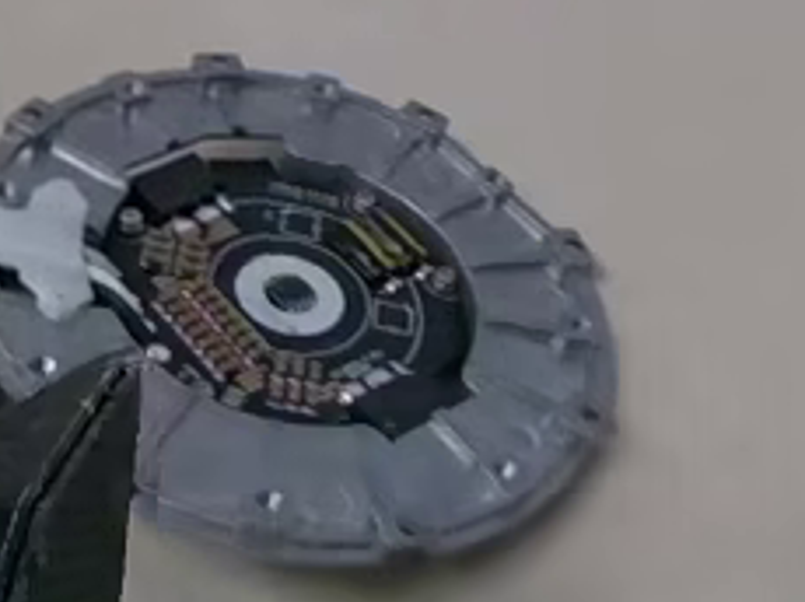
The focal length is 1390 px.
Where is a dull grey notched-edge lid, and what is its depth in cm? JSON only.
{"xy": [330, 484], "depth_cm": 14.6}
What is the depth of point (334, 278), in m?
0.175
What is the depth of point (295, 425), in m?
0.151
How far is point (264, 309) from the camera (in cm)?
16.8
